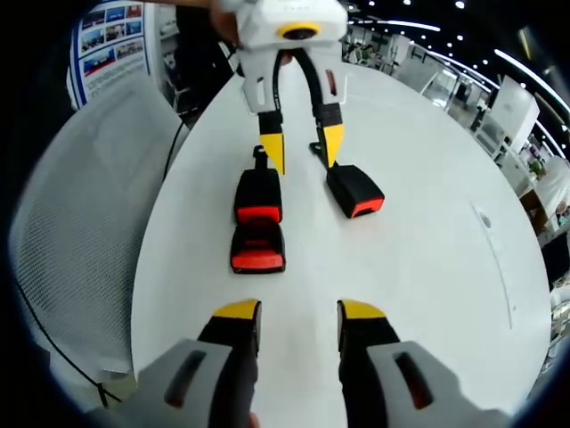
Please report the distance between the lens and the spot at (369, 168). A rough figure will do. Answer: 271 millimeters
How far from the camera would you say the spot at (240, 274) is? A rough figure will do. Answer: 170 millimeters
What is the depth value of the spot at (289, 292)? A rough figure will do. Answer: 164 millimeters
